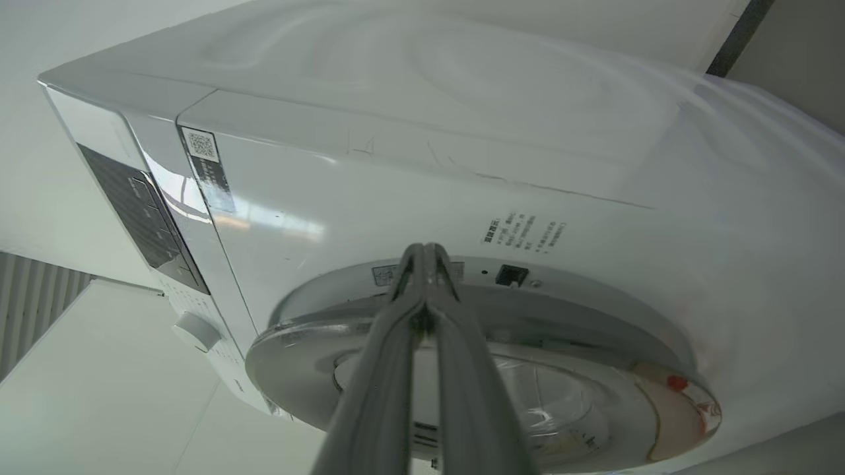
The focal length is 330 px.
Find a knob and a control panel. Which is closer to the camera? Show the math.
Knob: at (194, 330), depth ≈ 38.1 cm
Control panel: at (141, 212), depth ≈ 26.1 cm
Compare the depths: 26.1 < 38.1
Closer: control panel
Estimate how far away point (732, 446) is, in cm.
42.4
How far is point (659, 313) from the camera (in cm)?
25.3
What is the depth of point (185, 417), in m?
1.27
